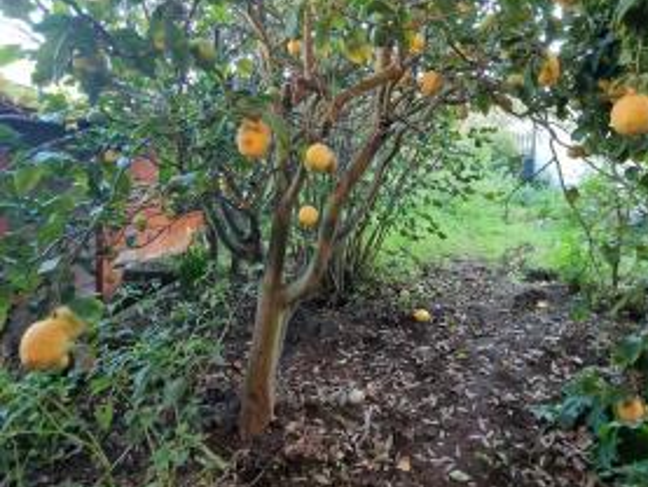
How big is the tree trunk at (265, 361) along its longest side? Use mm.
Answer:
Best guess, 450 millimetres.
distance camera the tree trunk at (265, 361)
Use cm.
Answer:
It's about 188.5 centimetres away.
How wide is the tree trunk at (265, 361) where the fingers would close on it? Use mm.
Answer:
I'd estimate 90 millimetres.
